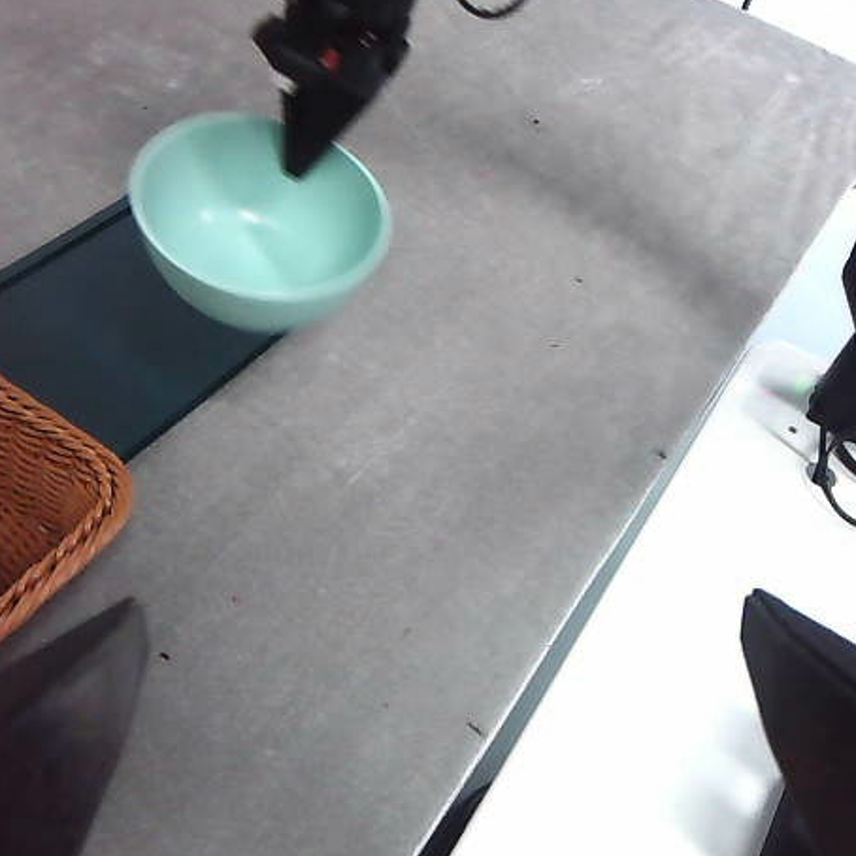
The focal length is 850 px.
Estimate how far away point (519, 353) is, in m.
0.588
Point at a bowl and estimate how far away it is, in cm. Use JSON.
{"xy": [264, 249], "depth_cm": 55.5}
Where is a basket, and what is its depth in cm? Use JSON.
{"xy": [53, 494], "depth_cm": 43.7}
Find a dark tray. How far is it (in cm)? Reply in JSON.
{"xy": [80, 321], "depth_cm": 54.2}
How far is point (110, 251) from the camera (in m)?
0.583
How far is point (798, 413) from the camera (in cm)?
58.9
